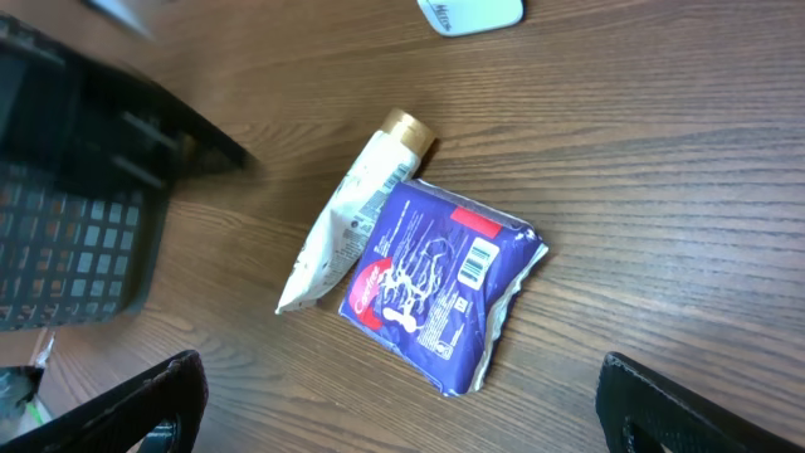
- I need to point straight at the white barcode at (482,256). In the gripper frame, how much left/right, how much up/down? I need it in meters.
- right: 0.056 m and down: 0.065 m
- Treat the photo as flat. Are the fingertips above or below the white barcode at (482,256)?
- below
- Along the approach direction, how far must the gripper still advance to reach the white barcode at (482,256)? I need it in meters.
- 0.175 m
